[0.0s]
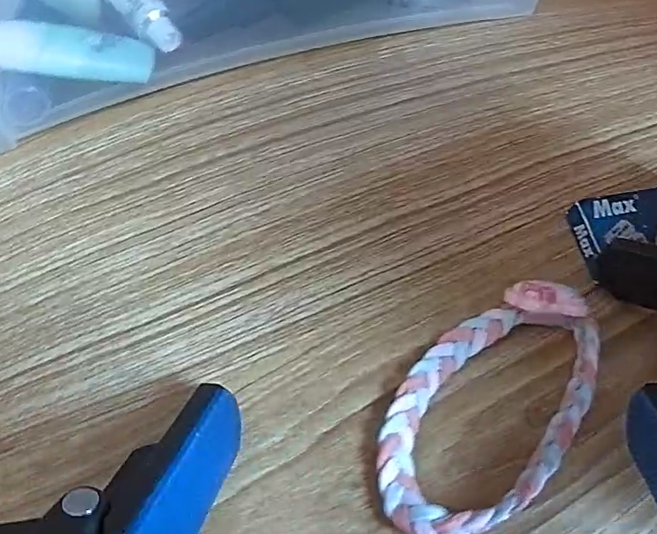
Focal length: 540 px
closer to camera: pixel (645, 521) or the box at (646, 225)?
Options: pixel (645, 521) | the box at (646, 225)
pixel (645, 521)

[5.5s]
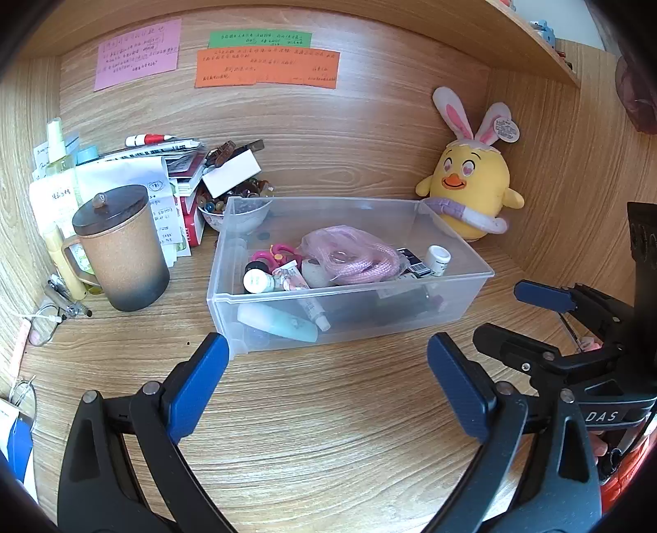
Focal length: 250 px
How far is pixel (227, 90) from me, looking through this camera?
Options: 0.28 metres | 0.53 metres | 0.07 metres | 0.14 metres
0.28 metres

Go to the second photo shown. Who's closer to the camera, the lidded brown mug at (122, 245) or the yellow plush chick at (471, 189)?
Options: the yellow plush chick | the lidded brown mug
the lidded brown mug

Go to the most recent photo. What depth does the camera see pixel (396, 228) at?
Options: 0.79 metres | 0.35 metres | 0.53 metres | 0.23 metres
0.35 metres

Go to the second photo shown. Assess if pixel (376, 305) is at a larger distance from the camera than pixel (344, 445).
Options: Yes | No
Yes

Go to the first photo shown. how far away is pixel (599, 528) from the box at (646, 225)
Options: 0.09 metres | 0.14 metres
0.09 metres

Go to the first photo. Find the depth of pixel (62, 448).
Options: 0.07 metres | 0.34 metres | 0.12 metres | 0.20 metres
0.12 metres

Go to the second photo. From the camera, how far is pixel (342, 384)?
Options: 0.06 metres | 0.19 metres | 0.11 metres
0.19 metres

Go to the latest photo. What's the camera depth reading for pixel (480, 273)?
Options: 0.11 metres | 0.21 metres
0.21 metres

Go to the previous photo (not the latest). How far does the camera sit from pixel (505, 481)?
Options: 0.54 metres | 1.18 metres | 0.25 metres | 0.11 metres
0.11 metres

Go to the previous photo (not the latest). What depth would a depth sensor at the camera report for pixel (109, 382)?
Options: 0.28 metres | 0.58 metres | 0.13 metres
0.13 metres

